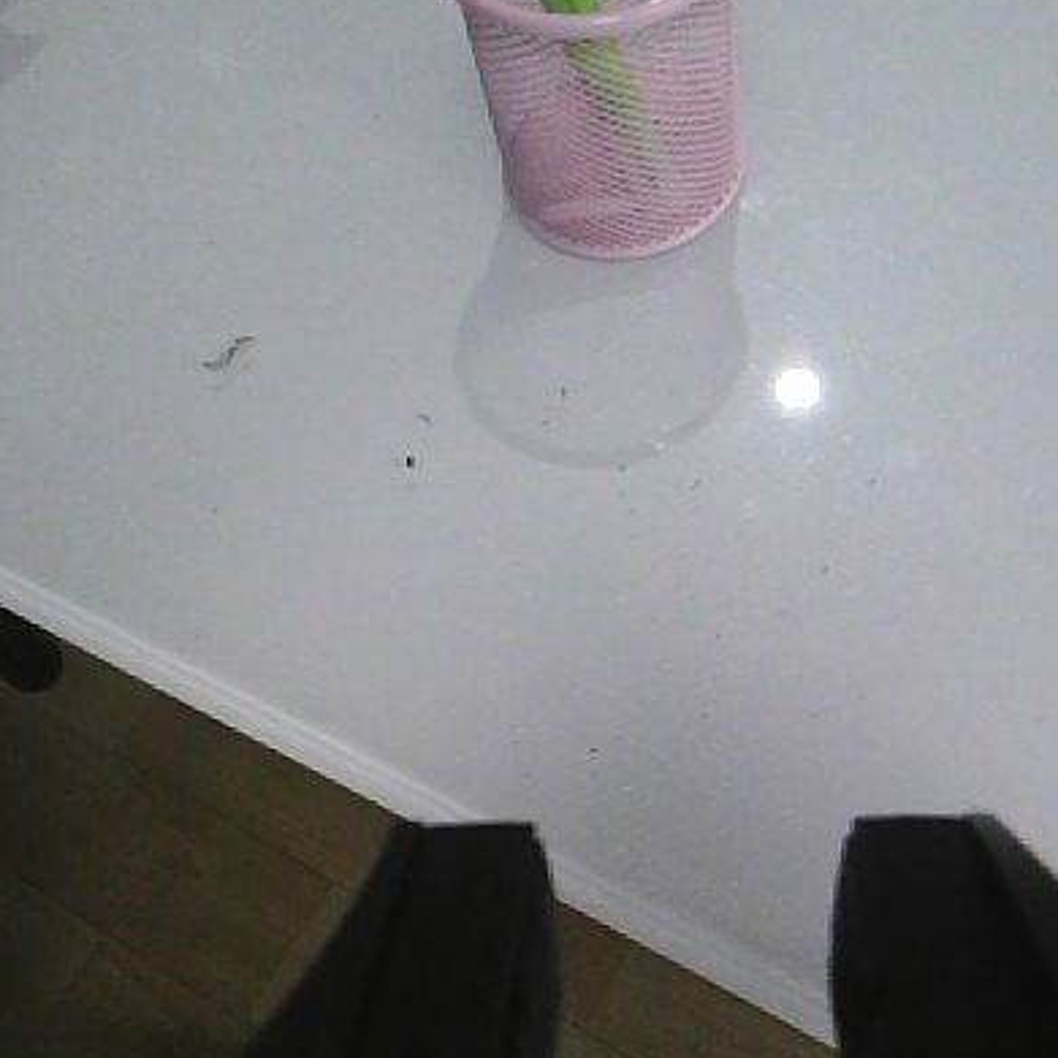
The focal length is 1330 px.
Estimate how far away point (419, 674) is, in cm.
37.6
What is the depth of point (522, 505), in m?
0.398
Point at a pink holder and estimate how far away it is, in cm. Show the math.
Pixel: (614, 104)
Opposite edges: (488, 100), (737, 93)
Apparent span = √((737 - 488)² + (100 - 93)²) = 249 px
Real span ≈ 7.5 cm
Depth = focal length × real span / apparent span = 1330 × 7.5 / 249 = 40.1 cm
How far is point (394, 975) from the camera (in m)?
0.090
